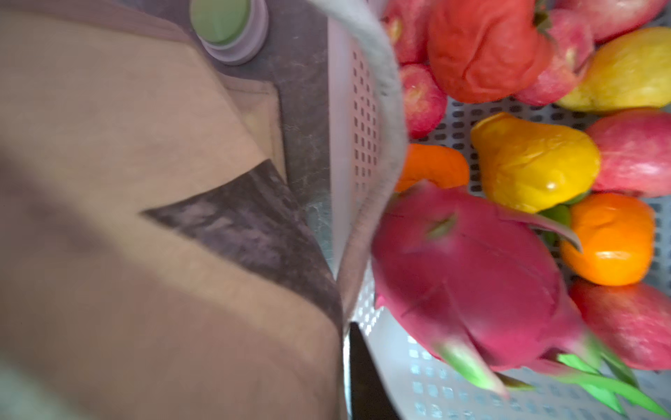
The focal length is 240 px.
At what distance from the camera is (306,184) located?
0.878 feet

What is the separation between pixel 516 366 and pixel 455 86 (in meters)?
0.154

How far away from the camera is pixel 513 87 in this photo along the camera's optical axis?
14.5cm

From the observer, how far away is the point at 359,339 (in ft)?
0.273

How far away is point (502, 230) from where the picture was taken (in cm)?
11.2

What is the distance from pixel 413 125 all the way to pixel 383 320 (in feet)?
0.538

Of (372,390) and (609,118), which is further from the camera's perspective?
(609,118)

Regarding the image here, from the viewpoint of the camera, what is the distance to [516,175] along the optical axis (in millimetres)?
160

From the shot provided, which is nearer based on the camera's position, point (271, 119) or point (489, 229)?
point (489, 229)

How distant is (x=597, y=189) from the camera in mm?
171

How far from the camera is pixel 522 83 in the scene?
0.469ft

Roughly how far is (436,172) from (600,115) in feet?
0.463

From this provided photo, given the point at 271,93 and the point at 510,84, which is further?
the point at 271,93

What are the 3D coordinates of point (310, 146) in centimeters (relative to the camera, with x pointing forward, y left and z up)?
(26.5, 2.3, 6.0)

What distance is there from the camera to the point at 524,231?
0.377 ft

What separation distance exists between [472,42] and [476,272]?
0.120 m

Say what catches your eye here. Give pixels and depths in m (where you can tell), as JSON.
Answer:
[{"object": "pink dragon fruit", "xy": [472, 284], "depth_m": 0.103}, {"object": "cream strap", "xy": [388, 109]}]

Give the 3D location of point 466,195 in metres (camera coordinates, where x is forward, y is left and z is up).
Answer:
(0.128, -0.073, 0.004)
